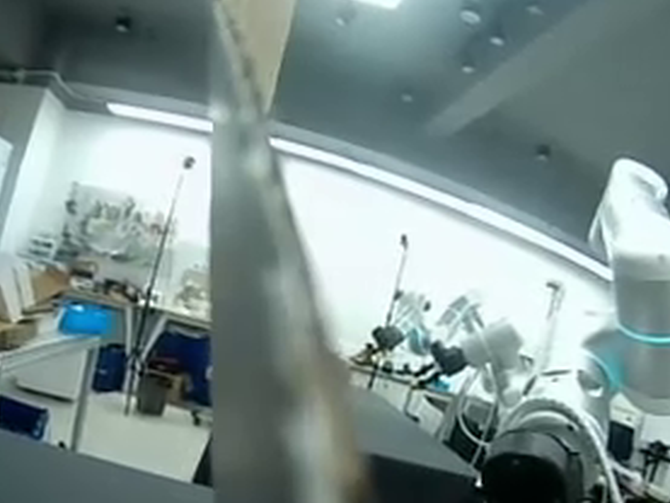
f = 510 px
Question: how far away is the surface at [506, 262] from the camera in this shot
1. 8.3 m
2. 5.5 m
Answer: 2

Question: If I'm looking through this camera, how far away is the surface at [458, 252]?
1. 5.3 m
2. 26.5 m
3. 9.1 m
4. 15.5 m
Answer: 1

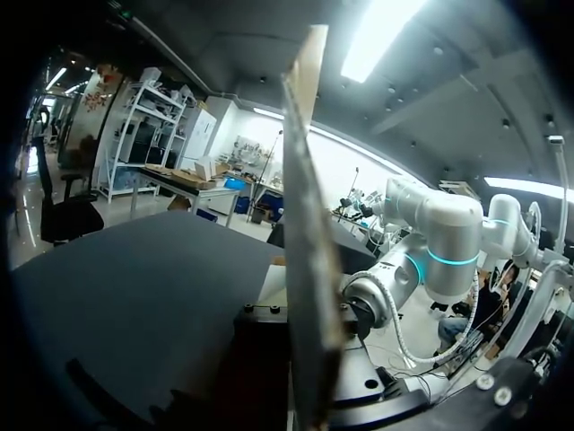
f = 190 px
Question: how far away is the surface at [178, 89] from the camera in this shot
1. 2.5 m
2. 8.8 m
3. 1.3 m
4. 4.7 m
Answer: 1

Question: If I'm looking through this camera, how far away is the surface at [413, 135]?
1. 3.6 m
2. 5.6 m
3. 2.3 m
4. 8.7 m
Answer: 1

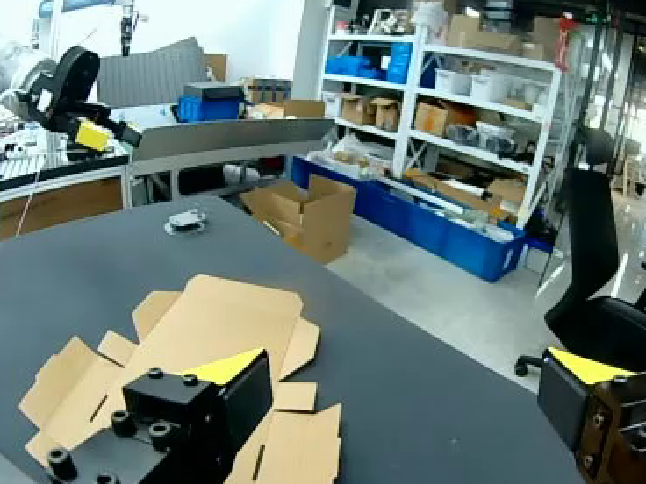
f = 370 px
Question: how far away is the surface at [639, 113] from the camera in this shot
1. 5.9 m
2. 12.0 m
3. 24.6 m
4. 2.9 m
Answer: 4

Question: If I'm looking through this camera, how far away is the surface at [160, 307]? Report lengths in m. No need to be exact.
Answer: 0.5 m.

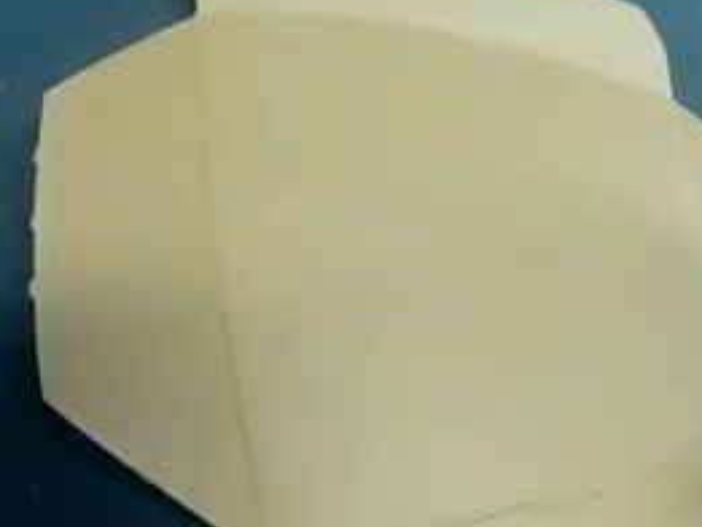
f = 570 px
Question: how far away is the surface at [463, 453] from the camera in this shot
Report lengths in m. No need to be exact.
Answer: 0.1 m.

